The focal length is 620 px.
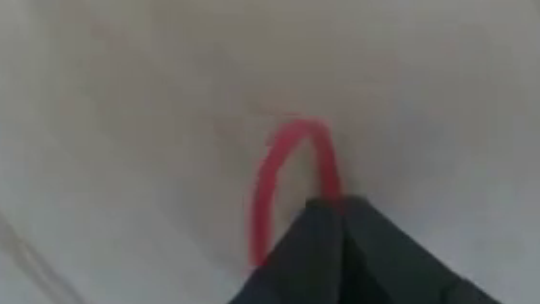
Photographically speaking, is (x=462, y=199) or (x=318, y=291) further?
(x=462, y=199)

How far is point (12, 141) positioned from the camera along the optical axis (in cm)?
10.3

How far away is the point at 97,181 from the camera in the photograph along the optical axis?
0.106 m

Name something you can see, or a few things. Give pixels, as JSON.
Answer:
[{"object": "small red rubber band", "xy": [294, 170]}]

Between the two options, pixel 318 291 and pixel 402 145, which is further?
pixel 402 145

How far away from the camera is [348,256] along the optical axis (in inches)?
3.23

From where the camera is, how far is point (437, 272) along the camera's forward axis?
7.4cm

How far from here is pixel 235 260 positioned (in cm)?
11.1

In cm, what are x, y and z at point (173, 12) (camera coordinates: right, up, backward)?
(-1.5, 2.2, -9.8)

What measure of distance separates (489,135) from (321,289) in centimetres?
5.1

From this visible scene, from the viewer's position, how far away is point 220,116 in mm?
103

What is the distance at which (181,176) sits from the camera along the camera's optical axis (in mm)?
106

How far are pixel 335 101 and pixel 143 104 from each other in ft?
0.103

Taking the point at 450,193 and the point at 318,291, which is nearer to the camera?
the point at 318,291

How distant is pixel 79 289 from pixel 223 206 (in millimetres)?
30

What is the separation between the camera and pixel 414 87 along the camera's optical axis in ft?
0.338

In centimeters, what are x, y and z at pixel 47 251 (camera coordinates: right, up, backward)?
(-3.9, -1.7, -10.9)

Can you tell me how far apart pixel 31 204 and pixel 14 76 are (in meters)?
0.022
